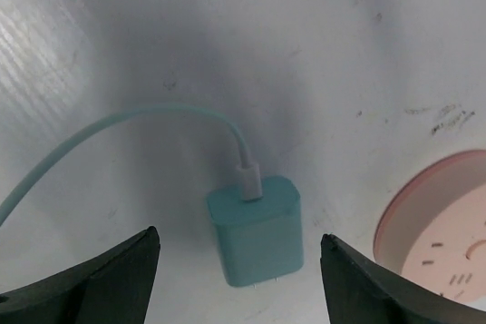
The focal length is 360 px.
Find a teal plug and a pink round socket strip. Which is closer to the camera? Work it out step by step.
Teal plug: pixel (259, 235), depth: about 15.9 cm
Pink round socket strip: pixel (459, 231), depth: about 19.0 cm
Depths: 15.9 < 19.0
Closer to the camera: teal plug
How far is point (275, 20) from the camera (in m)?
0.14
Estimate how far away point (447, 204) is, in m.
0.18
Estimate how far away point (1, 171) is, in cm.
14.2
